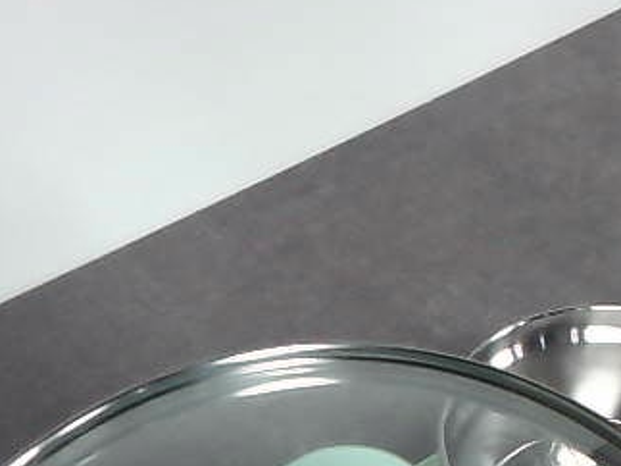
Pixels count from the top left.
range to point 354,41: 712 millimetres.
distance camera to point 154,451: 183 millimetres.
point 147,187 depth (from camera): 657 millimetres.
